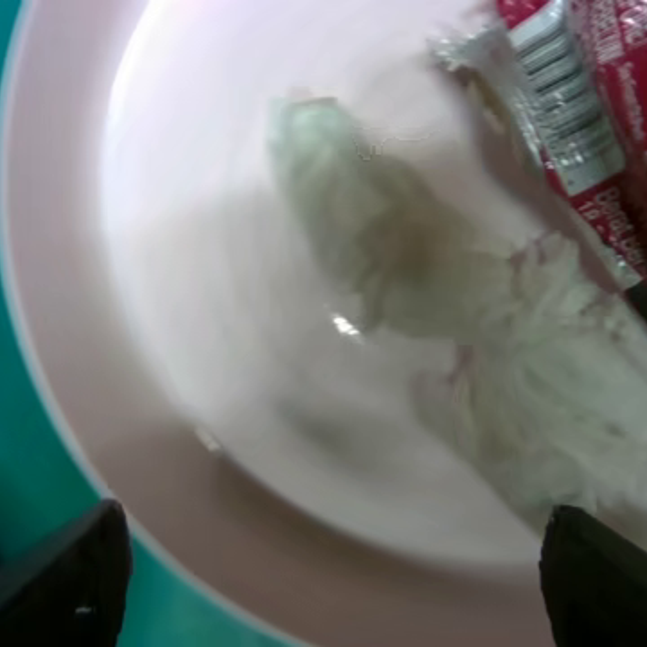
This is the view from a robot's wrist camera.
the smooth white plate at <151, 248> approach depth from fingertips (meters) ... 0.049
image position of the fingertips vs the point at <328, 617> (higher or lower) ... higher
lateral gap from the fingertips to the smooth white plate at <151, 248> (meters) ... left by 0.039
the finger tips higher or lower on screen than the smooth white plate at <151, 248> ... lower
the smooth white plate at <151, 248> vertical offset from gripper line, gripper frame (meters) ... up by 0.033
